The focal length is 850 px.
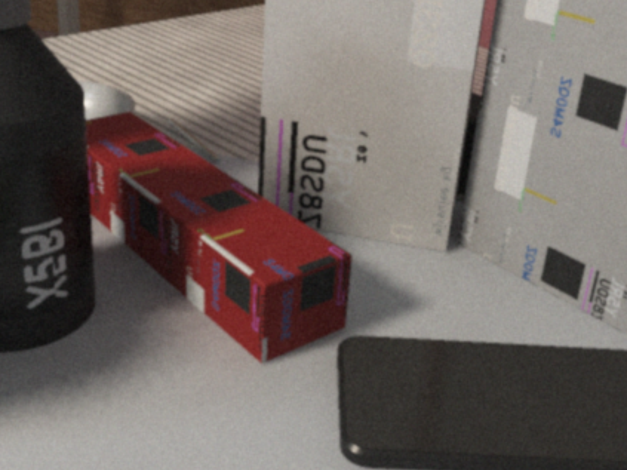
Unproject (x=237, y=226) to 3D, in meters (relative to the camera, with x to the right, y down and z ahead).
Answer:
(-0.032, -0.004, 0.359)

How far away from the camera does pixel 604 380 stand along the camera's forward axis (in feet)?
1.083

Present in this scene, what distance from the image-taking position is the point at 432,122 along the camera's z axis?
1.300 ft

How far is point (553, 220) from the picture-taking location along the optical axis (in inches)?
15.14

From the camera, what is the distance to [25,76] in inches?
11.69

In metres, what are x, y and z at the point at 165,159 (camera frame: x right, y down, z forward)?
(-0.073, -0.037, 0.414)

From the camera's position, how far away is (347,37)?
1.270 feet

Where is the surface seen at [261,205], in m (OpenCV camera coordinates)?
(-0.023, -0.013, 0.378)

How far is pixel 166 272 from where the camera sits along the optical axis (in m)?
0.383

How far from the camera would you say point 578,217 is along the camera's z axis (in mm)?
374

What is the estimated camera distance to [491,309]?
15.12 inches

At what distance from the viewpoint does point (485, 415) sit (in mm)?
307
